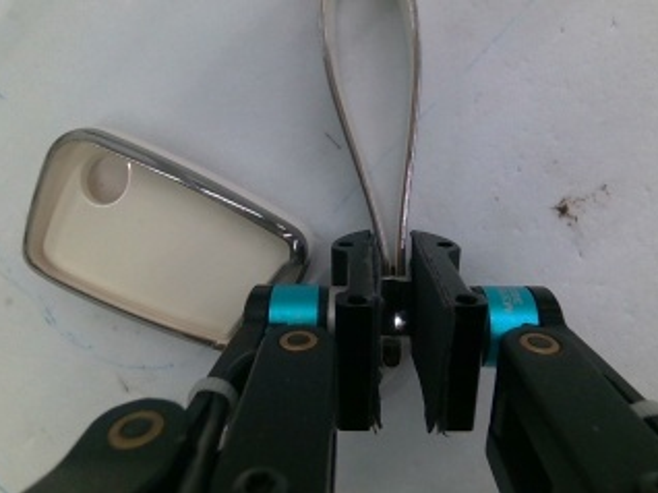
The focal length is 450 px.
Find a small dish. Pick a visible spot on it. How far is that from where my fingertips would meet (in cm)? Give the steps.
Where the fingertips would meet: pixel (386, 278), depth ≈ 11.4 cm
Small dish: pixel (158, 243), depth ≈ 11.9 cm
Forward = object depth − fingertip depth = 11.9 − 11.4 = 0.5 cm
Right of the fingertips ≈ -6.0 cm
Down from the fingertips ≈ -0.9 cm
Distance = √(forward² + right² + down²) = √(0.5² + (-6.0)² + (-0.9)²) = 6.1 cm
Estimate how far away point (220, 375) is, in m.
0.069
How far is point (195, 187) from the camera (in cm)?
10.9
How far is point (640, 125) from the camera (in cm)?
10.1
